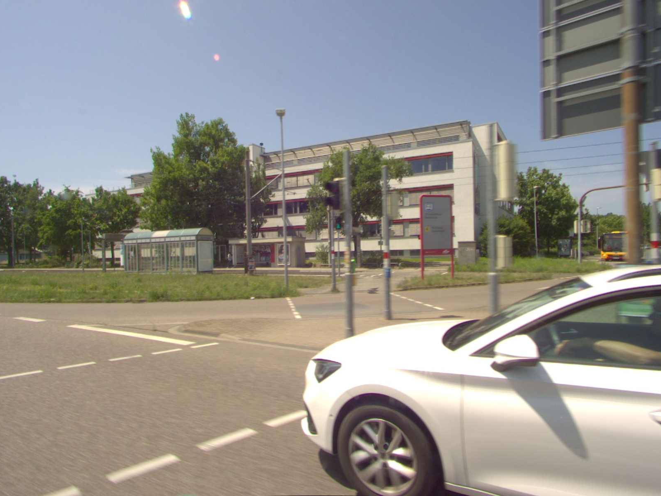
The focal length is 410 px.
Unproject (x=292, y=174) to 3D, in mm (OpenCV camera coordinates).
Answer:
(-4769, -8796, 50680)

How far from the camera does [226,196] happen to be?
39692 millimetres

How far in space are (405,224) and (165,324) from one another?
3729 cm

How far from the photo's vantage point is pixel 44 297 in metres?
16.0

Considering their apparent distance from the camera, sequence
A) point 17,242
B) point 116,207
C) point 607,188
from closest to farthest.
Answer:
point 607,188, point 116,207, point 17,242

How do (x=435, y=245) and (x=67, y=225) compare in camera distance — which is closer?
(x=435, y=245)

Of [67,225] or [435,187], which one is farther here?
[67,225]

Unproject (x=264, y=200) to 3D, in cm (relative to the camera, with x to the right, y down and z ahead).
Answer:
(-801, -558, 4911)

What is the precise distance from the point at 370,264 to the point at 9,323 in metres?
27.2

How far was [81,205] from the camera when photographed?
157ft

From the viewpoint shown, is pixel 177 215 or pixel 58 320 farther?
pixel 177 215

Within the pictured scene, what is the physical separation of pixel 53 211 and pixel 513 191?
59914 mm

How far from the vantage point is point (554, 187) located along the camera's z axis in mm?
44823

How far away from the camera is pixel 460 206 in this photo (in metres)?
42.0

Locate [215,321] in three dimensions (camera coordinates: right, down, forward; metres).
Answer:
(-2.71, 1.65, 9.40)

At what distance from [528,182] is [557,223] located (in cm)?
548

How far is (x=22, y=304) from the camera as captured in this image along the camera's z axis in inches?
583

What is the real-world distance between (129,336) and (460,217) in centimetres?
3835

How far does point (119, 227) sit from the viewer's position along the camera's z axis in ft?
163

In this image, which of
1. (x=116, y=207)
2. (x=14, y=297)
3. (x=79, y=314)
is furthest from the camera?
(x=116, y=207)

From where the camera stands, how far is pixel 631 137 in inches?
283

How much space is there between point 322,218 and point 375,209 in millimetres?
5110

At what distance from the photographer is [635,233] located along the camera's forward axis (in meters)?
7.16
